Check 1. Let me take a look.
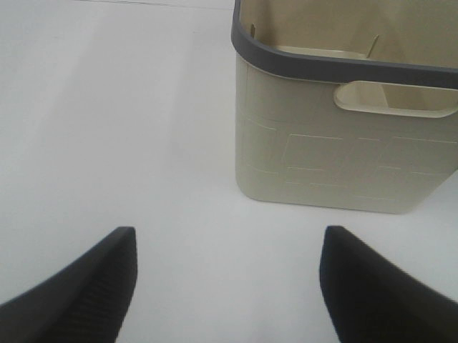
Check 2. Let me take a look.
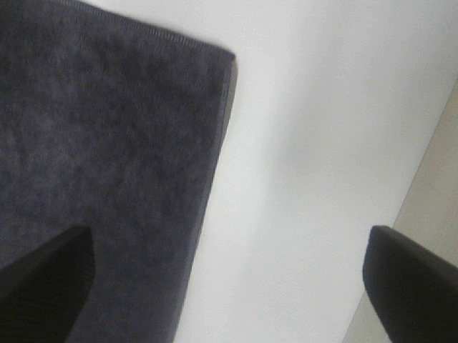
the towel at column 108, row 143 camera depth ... 28.7 centimeters
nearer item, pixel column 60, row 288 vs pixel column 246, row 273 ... Pixel column 60, row 288
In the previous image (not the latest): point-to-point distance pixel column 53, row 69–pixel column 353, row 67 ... 46.0 centimeters
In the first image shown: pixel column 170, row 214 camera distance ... 40.1 centimeters
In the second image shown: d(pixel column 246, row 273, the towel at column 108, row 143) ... 15.3 centimeters
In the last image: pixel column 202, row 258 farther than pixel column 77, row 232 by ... 18.8 centimeters
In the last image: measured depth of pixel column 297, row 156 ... 26.6 centimeters
